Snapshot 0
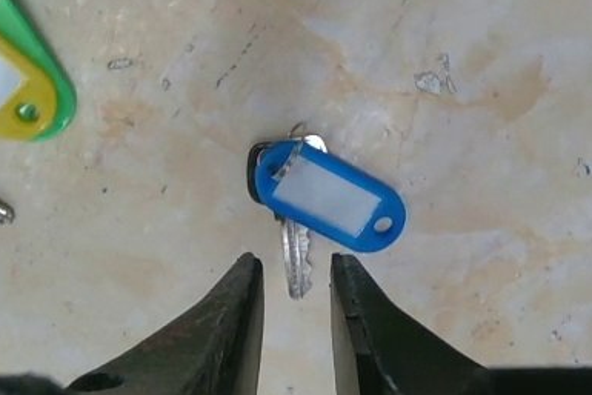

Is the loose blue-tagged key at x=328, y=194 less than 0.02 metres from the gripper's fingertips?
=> no
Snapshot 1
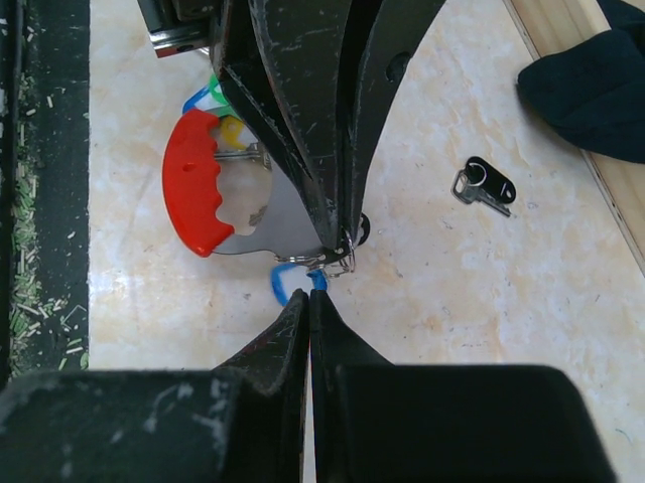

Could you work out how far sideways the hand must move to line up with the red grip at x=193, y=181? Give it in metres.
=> left 0.060
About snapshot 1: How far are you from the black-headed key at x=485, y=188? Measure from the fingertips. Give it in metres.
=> 0.201
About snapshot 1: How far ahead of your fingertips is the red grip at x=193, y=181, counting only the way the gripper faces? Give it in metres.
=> 0.070
